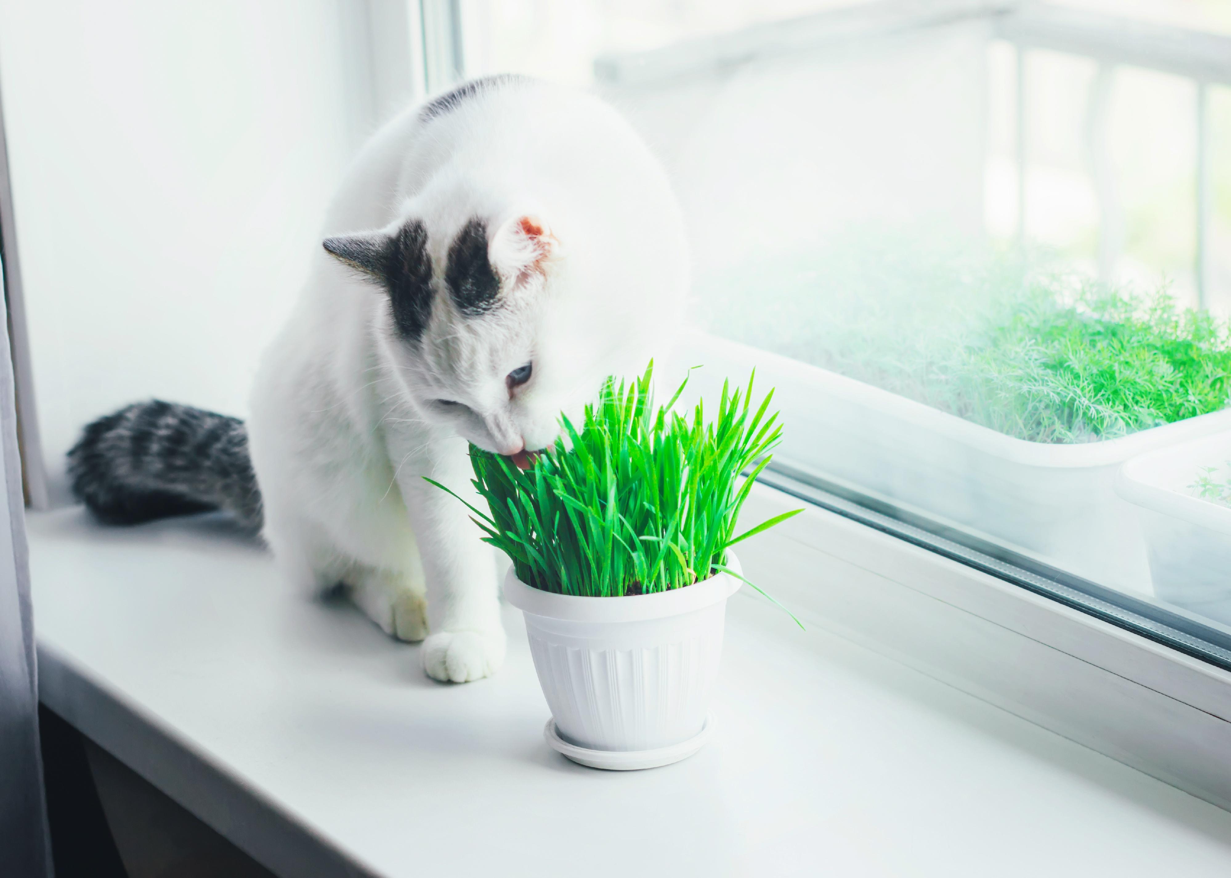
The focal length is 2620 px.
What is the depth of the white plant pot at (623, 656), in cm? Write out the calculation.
Edge pixels: (504, 582), (742, 582)
Physical size ~ 13.7 cm
Size in pixels = 742 - 504 = 238 px
Distance from the camera = focal length * physical size / size in pixels = 2620 * 13.7 / 238 = 150.8 cm
